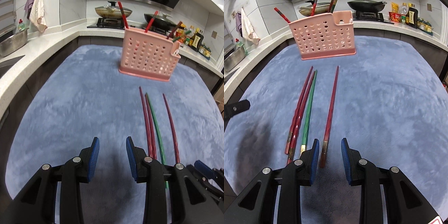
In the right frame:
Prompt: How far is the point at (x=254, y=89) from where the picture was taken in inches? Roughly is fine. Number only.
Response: 11

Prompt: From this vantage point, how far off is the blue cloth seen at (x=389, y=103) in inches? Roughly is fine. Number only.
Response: 7

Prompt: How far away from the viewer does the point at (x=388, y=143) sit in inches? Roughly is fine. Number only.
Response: 6

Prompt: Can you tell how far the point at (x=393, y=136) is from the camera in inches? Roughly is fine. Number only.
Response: 6

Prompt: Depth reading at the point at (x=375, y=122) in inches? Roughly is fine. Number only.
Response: 7

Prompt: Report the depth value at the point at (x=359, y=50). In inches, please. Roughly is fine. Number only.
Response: 12

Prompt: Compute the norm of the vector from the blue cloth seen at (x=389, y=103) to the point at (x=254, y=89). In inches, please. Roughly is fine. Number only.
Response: 16

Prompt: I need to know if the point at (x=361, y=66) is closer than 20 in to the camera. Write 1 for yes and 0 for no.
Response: 1

